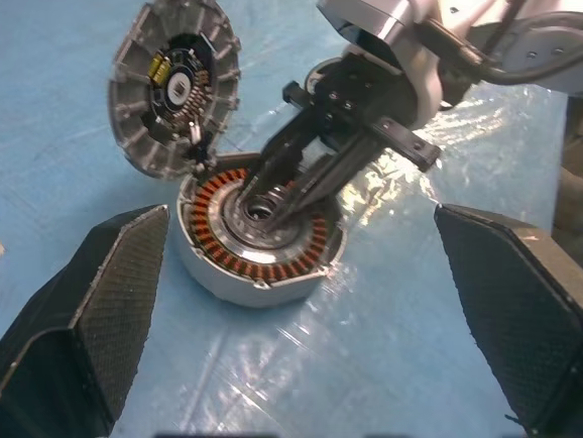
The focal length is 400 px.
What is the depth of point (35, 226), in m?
0.221
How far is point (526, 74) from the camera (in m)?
0.175
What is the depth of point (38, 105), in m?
0.287
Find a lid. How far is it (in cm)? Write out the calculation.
Location: (173, 82)
Edges: (133, 165), (216, 3)
Size in pixels = sqrt((216 - 133)^2 + (165 - 3)^2) = 182 px
Physical size: about 8.8 cm
Distance = focal length * physical size / size in pixels = 400 * 8.8 / 182 = 19.3 cm
